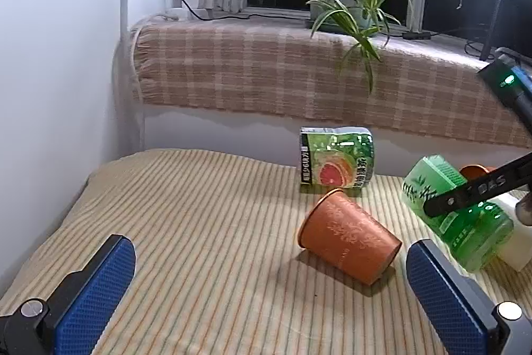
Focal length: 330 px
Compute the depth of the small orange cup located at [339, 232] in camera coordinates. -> Approximately 28.0 centimetres
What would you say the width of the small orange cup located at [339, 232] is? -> Approximately 5.8 centimetres
